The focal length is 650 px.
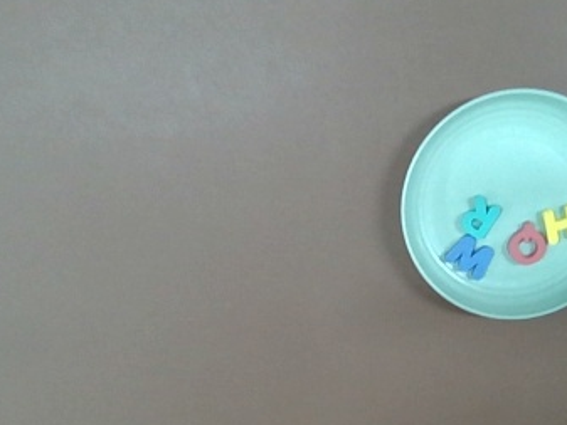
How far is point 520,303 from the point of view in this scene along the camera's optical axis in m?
0.566

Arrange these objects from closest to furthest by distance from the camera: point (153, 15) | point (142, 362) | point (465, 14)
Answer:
point (465, 14), point (153, 15), point (142, 362)

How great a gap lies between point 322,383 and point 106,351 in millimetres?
214

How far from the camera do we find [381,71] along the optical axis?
1.885ft

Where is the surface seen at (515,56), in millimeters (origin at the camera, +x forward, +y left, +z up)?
(556, -199, 133)

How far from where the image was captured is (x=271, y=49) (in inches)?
23.01

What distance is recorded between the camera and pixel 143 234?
0.623 meters

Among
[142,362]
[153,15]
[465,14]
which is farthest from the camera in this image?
[142,362]

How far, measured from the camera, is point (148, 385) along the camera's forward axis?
0.646 meters

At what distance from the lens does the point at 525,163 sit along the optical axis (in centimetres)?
56.2

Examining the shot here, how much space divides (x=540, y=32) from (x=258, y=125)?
0.255 m

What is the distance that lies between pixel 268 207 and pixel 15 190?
237 millimetres

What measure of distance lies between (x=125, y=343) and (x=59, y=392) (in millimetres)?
90

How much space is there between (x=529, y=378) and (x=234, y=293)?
0.960 ft

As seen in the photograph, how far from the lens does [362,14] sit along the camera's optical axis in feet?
1.871

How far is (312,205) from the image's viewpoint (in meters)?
0.599

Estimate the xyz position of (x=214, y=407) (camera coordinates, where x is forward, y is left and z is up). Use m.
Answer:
(0.640, 0.068, -0.194)

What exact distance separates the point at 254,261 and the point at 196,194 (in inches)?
3.21

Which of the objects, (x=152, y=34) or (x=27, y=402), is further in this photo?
(x=27, y=402)

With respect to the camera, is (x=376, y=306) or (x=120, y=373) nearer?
(x=376, y=306)

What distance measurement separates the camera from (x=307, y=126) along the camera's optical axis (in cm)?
58.9

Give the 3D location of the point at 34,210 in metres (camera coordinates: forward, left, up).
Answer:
(0.634, 0.231, 0.000)

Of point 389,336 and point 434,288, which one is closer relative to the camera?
point 434,288
